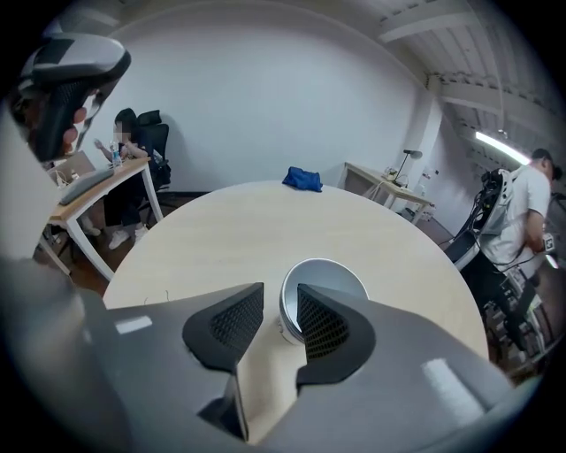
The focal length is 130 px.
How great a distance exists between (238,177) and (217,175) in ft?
0.914

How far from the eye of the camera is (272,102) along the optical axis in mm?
1151

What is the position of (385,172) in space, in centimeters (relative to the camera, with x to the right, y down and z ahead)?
(130.1, -62.5, 142.0)

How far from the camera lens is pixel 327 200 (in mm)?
462

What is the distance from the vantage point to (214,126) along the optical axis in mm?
1199

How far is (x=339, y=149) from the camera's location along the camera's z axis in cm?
158.2

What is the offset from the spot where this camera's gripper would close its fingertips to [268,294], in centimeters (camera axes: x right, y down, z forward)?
(-1.6, 4.8, 6.3)

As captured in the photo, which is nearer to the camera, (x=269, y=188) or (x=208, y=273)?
(x=208, y=273)

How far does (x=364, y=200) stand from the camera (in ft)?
1.812

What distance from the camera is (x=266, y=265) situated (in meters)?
0.208

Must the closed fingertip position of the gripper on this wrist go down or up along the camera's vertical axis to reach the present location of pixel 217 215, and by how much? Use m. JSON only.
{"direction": "up", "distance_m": 0.067}

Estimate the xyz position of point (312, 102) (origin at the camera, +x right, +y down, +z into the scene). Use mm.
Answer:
(319, -1355, 1191)

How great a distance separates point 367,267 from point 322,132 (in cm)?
170.4

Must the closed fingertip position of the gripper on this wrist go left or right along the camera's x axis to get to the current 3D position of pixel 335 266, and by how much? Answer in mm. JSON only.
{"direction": "right", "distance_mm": 59}

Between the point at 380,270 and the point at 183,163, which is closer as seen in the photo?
the point at 380,270

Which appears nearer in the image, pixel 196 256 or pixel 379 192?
pixel 196 256

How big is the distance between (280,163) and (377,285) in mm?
1651

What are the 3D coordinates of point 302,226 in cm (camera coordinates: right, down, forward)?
(4.1, 1.1, 31.3)

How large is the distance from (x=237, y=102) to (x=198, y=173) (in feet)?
3.225

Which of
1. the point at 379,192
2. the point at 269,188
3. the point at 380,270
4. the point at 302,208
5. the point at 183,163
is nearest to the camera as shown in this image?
the point at 380,270

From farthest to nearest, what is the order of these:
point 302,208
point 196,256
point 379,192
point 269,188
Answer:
point 379,192, point 269,188, point 302,208, point 196,256

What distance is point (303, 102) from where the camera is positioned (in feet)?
3.888

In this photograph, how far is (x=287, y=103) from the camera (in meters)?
1.177

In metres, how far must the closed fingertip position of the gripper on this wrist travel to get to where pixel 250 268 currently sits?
0.105

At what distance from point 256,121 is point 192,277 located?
1.631 m

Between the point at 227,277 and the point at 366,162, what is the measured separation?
2.272 meters

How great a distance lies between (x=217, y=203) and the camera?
32.9cm
